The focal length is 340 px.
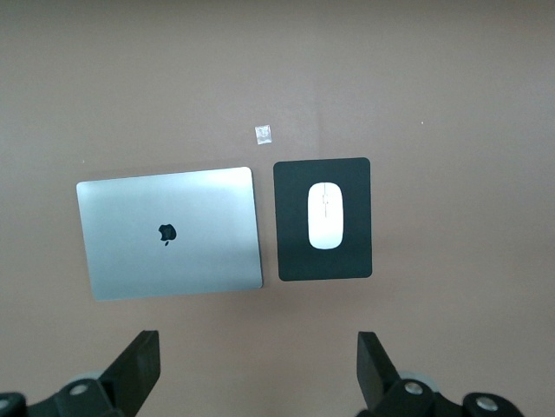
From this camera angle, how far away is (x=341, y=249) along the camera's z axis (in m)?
0.581

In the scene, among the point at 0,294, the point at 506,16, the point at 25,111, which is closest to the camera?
the point at 506,16

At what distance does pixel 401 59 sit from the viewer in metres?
0.543

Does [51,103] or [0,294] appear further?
[0,294]

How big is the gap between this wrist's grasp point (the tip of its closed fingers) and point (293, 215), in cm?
41.7

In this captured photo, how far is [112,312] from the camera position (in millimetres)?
606

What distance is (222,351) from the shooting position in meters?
0.609

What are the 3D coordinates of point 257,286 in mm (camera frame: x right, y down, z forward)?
(-39, 128, 585)

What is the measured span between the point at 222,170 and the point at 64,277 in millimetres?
349

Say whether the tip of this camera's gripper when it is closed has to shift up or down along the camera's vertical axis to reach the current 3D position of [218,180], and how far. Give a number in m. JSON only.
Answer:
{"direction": "up", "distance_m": 0.116}

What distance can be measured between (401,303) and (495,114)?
354mm

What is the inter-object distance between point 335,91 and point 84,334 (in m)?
0.621

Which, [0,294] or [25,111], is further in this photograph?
[0,294]

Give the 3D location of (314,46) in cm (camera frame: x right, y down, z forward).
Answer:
(5.5, -26.9, 54.4)

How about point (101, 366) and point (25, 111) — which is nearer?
point (25, 111)

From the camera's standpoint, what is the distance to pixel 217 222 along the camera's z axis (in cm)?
57.1

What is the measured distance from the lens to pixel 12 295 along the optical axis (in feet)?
1.995

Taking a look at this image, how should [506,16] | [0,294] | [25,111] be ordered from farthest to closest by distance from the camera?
[0,294] → [25,111] → [506,16]

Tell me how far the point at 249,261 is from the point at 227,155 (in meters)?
0.184

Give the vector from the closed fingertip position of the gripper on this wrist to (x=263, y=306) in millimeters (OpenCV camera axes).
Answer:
(-20, 104, 433)

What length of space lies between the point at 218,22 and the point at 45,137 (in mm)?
354

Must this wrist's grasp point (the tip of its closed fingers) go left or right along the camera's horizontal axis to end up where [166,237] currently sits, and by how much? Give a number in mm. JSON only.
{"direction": "left", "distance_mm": 184}

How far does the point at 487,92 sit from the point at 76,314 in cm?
81.1

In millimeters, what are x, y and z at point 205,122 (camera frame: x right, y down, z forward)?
(-126, -151, 563)

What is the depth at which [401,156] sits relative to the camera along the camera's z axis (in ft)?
1.843

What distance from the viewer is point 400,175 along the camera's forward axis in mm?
565

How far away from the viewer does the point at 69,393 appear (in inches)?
4.06
